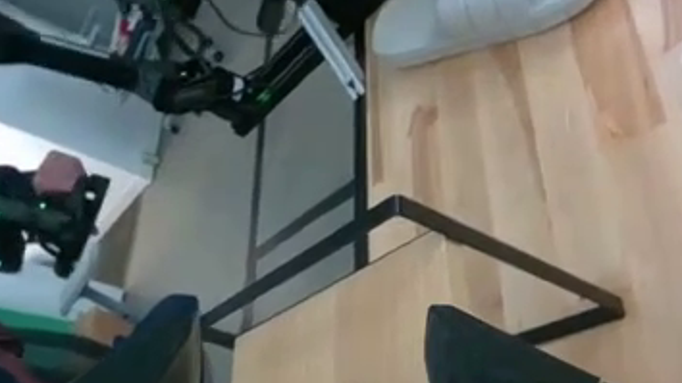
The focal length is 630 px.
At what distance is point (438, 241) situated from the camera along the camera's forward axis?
303 millimetres

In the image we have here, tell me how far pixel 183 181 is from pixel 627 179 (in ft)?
11.635

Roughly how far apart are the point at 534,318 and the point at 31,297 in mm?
3500

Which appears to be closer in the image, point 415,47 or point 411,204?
point 411,204

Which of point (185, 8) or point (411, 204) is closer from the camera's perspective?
point (411, 204)

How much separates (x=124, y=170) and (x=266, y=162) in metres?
1.667

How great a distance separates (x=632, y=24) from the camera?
17.88 inches

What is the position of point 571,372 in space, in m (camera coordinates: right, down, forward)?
(0.029, 0.023, 0.083)

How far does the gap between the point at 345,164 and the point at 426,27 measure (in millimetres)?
172

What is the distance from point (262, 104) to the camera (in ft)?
2.990

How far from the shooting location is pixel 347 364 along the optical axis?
32.2 centimetres

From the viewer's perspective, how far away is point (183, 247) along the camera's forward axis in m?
3.381

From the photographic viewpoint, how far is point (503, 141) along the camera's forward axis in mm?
511

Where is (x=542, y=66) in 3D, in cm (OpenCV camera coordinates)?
(15.3, -9.6, 50.9)

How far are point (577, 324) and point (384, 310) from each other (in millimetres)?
151

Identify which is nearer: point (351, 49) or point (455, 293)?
point (455, 293)

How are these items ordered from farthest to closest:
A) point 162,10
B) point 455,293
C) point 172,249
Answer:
1. point 172,249
2. point 162,10
3. point 455,293

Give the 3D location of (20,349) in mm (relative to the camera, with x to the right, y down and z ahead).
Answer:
(-954, 469, 1746)

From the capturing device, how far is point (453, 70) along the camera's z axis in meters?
0.597

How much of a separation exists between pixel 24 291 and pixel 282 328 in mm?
3455

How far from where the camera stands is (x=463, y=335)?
0.309ft

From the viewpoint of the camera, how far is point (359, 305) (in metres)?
0.332

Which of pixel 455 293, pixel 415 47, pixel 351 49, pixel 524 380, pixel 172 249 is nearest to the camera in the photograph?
pixel 524 380
